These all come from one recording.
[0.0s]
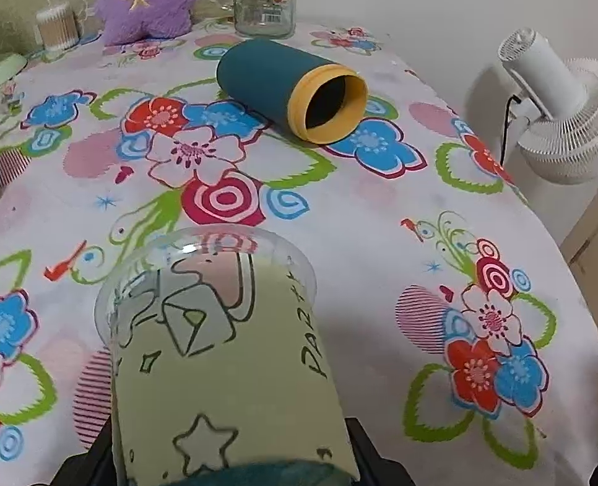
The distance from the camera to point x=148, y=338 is 89 millimetres.
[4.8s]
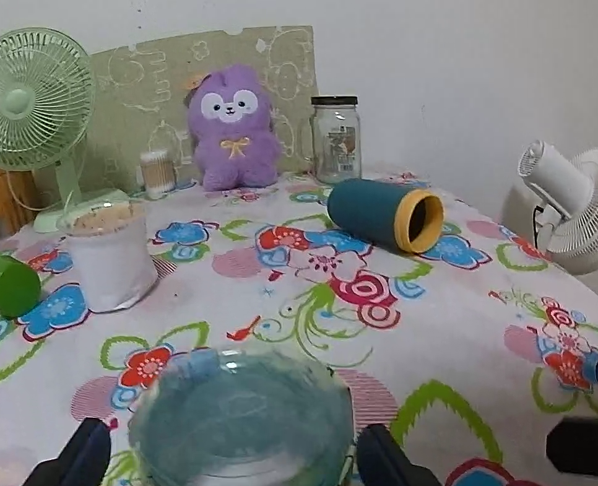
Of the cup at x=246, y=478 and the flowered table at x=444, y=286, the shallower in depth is the cup.
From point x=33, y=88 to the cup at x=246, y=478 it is 538 millimetres.
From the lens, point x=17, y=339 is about 237 millimetres away.
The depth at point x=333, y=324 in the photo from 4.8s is 246 millimetres.
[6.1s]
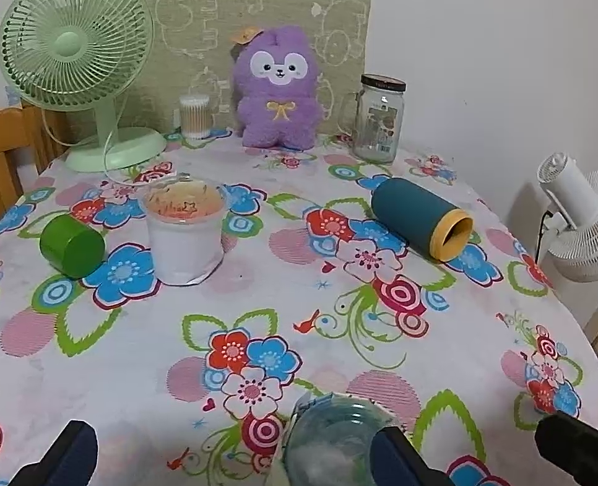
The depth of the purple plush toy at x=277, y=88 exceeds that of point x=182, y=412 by 359 millimetres.
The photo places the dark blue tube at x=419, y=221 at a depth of 390 millimetres.
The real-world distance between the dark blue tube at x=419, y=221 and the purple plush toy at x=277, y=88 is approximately 331 millimetres.
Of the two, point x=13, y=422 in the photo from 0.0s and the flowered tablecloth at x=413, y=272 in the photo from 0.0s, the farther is the flowered tablecloth at x=413, y=272 in the photo from 0.0s.
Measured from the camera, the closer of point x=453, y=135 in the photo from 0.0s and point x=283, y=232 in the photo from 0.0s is point x=283, y=232 in the photo from 0.0s.
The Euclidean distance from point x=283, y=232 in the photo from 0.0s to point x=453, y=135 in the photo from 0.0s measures 209 millimetres.
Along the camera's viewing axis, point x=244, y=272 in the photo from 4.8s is 321 millimetres out.
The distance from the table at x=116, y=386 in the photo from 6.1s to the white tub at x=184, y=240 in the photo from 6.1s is 125 millimetres.
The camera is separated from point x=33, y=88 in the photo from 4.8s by 392 millimetres.
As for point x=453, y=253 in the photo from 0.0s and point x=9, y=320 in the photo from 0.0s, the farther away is point x=453, y=253 in the photo from 0.0s.
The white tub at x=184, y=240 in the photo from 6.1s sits 293 millimetres from the camera.
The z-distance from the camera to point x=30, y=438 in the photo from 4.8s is 147 millimetres.
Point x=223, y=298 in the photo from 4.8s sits 282 millimetres from the camera.
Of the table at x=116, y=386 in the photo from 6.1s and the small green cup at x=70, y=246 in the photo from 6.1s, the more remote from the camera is the small green cup.
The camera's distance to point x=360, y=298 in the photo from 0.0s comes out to 184 millimetres.
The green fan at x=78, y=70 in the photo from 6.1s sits 406 millimetres from the camera.
